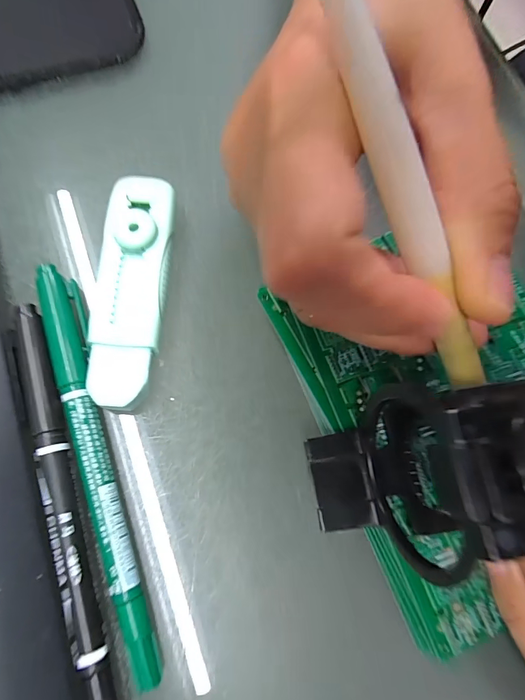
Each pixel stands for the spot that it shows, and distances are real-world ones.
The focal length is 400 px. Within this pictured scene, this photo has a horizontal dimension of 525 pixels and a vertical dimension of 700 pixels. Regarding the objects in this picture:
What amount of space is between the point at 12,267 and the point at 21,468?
79 millimetres

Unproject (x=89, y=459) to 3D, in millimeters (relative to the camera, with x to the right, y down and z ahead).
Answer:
(-57, 35, 123)

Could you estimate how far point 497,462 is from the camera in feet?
0.339

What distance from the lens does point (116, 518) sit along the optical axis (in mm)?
122

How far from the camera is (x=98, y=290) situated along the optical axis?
0.446 feet

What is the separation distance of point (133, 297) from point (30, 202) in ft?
0.234

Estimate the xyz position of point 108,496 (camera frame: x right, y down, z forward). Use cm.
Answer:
(-5.0, 4.7, 12.2)

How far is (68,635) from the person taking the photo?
110 millimetres

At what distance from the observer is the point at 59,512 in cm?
11.8

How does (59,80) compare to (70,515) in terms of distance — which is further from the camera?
(59,80)

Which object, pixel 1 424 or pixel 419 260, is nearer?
pixel 419 260

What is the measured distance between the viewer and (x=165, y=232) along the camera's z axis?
14.5cm

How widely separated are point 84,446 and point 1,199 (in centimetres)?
11.2

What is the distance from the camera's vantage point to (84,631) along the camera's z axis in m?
0.112

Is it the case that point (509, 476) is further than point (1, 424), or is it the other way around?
point (1, 424)

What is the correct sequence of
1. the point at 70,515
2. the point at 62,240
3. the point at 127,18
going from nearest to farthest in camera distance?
the point at 70,515
the point at 62,240
the point at 127,18

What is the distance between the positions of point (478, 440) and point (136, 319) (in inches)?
4.25

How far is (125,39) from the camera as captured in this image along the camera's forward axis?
186mm

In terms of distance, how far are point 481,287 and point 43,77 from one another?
20.1cm

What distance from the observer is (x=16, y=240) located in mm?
154

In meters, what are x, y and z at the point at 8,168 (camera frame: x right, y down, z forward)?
(-0.110, -0.077, 0.162)

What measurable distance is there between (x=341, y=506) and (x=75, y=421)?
3.52 inches

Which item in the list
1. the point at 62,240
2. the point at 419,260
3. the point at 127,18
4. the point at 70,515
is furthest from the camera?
the point at 127,18
